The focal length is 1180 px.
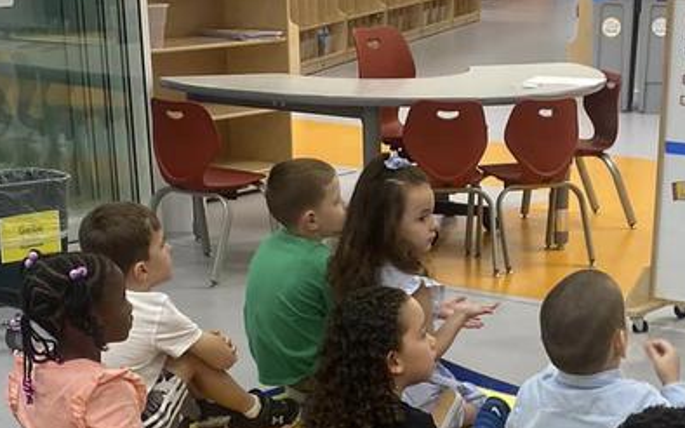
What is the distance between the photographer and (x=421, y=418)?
8.12 ft

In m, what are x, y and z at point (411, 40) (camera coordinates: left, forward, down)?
(-0.71, 12.21, -1.79)

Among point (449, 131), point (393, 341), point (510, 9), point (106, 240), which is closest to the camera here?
point (393, 341)

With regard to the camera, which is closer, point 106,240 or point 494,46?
point 106,240

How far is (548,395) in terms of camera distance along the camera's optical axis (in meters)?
2.35

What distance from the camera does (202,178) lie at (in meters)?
4.82

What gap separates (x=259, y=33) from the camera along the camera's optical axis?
20.0ft

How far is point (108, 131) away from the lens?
209 inches

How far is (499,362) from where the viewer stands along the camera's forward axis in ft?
13.0

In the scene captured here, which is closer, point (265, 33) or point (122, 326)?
point (122, 326)

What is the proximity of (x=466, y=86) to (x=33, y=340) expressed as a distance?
2.85m

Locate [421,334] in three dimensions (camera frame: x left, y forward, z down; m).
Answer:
(-0.17, 2.60, 0.27)

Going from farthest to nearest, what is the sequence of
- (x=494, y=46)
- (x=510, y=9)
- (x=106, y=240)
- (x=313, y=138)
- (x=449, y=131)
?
(x=510, y=9), (x=494, y=46), (x=313, y=138), (x=449, y=131), (x=106, y=240)

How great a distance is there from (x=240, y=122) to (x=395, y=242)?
3.12 metres

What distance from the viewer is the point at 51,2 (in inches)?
200

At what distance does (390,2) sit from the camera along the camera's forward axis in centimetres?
1203

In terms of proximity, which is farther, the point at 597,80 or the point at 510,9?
the point at 510,9

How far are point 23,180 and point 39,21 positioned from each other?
30.6 inches

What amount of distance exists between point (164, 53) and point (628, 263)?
8.34ft

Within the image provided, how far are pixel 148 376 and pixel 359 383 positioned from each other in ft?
3.13

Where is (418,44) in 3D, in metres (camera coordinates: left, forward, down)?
(-0.77, 12.03, -1.73)

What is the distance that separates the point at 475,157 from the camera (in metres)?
4.67

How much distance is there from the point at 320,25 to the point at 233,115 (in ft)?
14.5
